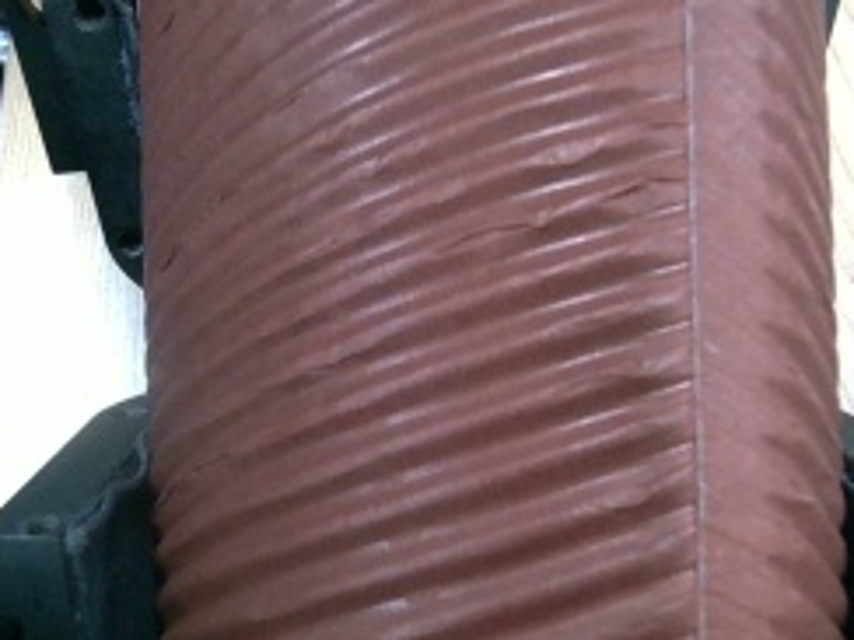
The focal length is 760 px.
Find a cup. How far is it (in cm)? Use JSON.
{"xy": [449, 396], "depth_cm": 5.6}
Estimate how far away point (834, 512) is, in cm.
6.7
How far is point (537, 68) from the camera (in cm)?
5.6
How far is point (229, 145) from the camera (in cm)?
6.3
